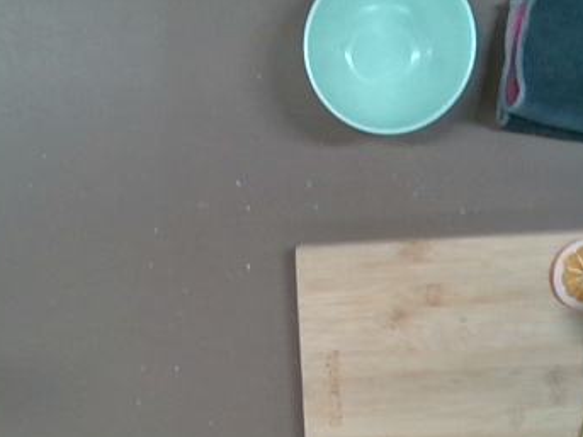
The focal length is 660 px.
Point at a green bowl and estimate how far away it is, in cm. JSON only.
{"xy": [391, 31], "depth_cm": 49.1}
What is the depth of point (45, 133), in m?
0.524
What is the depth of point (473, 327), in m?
0.537
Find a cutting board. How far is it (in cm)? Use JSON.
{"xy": [449, 369], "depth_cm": 54.5}
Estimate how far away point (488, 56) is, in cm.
50.7
